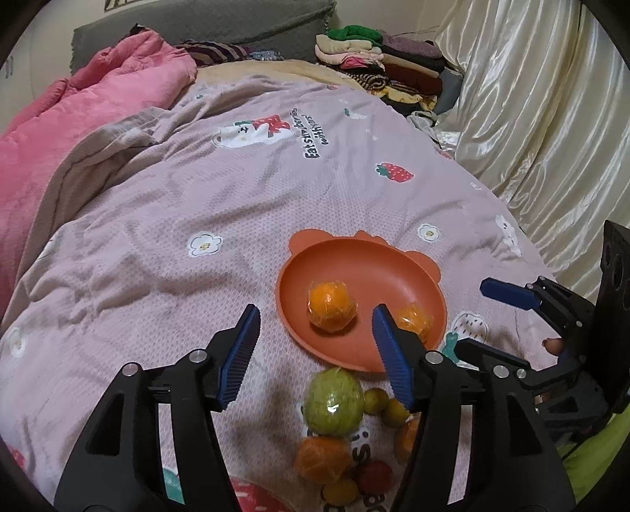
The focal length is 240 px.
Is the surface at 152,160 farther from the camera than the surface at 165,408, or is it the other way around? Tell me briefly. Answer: The surface at 152,160 sits farther back.
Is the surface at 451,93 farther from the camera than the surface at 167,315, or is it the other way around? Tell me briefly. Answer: The surface at 451,93 sits farther back.
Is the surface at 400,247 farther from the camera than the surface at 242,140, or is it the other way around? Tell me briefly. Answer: The surface at 242,140 sits farther back.
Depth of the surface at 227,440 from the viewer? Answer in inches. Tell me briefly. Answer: Roughly 4.9 inches from the viewpoint.
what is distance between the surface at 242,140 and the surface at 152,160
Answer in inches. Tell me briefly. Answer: My estimate is 6.1 inches.
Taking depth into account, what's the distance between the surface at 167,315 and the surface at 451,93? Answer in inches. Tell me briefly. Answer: Around 78.2 inches, point to point.
